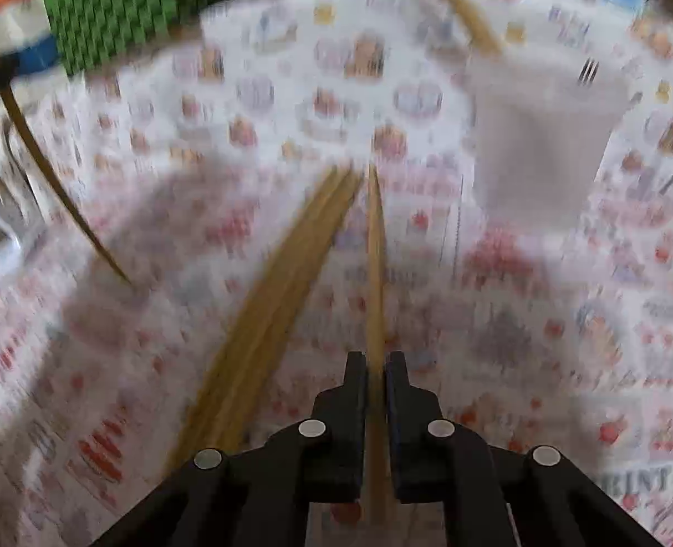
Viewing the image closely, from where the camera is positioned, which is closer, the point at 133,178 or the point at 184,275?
the point at 184,275

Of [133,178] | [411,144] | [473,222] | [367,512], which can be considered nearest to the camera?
[367,512]

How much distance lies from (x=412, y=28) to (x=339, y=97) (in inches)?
3.14

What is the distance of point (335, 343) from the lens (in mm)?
158

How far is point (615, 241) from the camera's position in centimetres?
16.9

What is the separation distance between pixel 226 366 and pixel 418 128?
0.712 feet

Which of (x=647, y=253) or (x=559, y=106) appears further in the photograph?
(x=647, y=253)

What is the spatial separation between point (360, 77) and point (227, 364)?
0.699ft

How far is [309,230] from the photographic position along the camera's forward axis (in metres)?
0.216

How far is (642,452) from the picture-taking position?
0.086 m

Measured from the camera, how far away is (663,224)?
0.528 ft

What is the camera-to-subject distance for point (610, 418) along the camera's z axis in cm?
10.3

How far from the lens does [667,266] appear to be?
14.5 centimetres

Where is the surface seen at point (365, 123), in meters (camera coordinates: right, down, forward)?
(0.021, -0.120, 0.254)

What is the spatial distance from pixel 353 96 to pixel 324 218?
104 millimetres

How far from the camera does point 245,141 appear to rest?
0.958 ft

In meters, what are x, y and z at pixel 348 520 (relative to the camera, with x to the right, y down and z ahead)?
(0.002, 0.092, 0.102)

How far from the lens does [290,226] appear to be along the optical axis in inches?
8.79

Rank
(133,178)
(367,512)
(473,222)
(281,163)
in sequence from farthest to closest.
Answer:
1. (133,178)
2. (281,163)
3. (473,222)
4. (367,512)

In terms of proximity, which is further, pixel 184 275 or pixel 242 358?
pixel 184 275

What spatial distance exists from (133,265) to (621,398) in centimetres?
31.3

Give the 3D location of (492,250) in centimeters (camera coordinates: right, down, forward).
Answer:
(9.0, -1.3, 18.2)

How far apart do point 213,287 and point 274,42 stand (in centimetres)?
18.5
